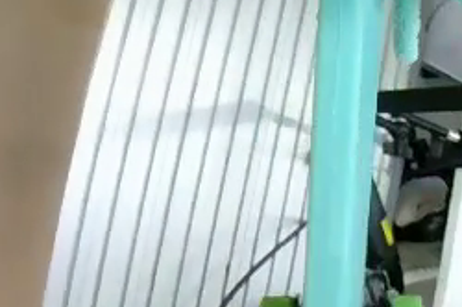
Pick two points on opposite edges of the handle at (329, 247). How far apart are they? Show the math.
Physical size ≈ 1.0 cm
Endpoints: (307, 246), (365, 249)
Apparent size = √((365 − 307)² + (249 − 246)²) = 58 px
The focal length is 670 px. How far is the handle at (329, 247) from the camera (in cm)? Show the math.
Distance = focal length × physical size / apparent size = 670 × 1.0 / 58 = 11.6 cm
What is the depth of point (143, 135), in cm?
65.2
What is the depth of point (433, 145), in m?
0.858
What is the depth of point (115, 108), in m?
0.631
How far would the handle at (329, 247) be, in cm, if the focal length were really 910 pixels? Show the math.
Distance = focal length × physical size / apparent size = 910 × 1.0 / 58 = 15.7 cm
